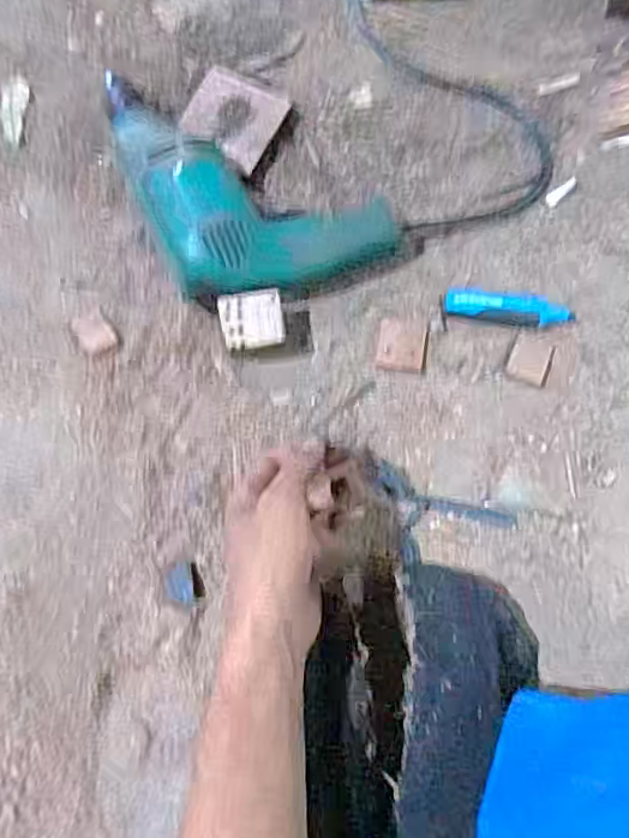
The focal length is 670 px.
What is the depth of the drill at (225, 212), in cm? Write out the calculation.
Edge pixels: (104, 90), (402, 233)
Physical size across the view ~ 26.5 cm
Apparent size = sqrt((402 - 104)**2 + (233 - 90)**2) = 331 px
Depth = focal length * physical size / apparent size = 670 * 26.5 / 331 = 53.6 cm
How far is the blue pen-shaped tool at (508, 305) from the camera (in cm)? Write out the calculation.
Edge pixels: (441, 302), (575, 316)
Physical size across the view ~ 10.5 cm
Apparent size = sqrt((575 - 441)**2 + (316 - 302)**2) = 135 px
Depth = focal length * physical size / apparent size = 670 * 10.5 / 135 = 52.1 cm
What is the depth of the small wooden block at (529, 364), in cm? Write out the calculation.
Edge pixels: (539, 338), (523, 382)
Physical size across the view ~ 3.6 cm
Apparent size = sqrt((539 - 523)**2 + (382 - 338)**2) = 47 px
Depth = focal length * physical size / apparent size = 670 * 3.6 / 47 = 51.3 cm
